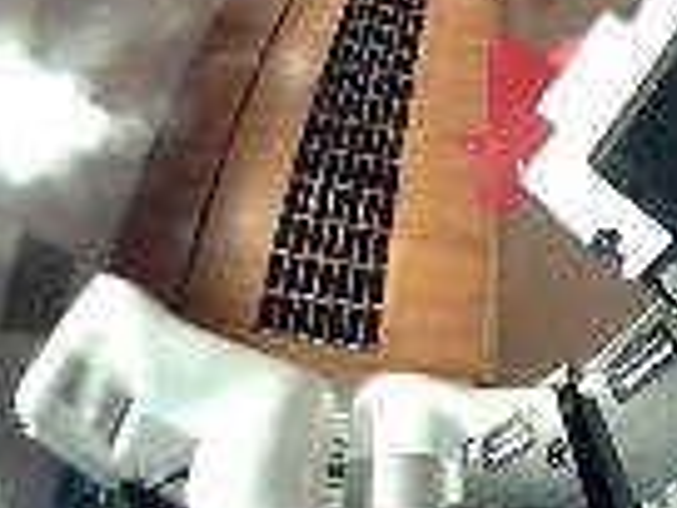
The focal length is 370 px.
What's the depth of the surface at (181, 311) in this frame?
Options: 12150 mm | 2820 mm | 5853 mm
2820 mm
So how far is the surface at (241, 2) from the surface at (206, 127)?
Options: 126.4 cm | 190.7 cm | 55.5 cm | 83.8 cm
126.4 cm
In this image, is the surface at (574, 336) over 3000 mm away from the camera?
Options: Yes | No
No
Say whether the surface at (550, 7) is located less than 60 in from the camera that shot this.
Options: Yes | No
No
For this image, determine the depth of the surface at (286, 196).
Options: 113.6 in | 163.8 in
113.6 in
